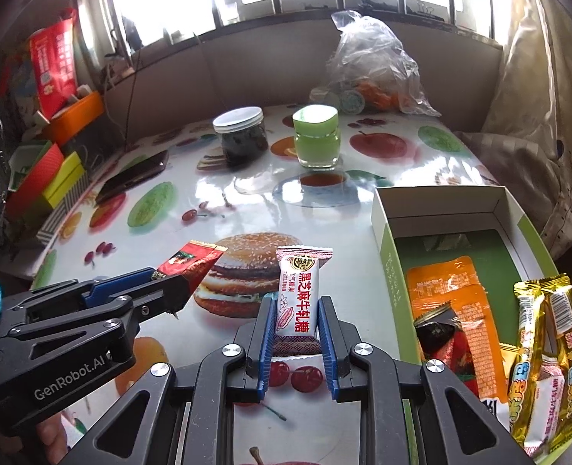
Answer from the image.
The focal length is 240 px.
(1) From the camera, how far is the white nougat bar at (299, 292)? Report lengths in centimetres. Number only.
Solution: 11.9
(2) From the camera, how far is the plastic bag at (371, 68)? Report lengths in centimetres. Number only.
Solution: 30.7
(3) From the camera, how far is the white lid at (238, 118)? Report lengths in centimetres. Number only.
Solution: 28.1
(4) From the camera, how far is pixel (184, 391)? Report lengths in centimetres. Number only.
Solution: 5.9
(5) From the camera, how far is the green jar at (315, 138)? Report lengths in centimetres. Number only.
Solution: 24.4
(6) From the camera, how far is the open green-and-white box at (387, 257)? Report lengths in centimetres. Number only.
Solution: 15.3
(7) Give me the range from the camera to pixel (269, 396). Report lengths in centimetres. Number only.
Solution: 12.1
